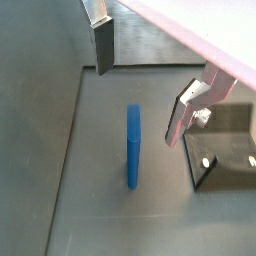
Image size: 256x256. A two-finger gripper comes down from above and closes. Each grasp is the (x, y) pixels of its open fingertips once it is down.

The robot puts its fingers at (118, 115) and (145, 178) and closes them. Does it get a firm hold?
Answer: Yes

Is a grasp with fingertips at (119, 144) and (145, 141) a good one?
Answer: Yes

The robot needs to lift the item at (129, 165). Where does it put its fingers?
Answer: [[118, 143], [147, 142]]

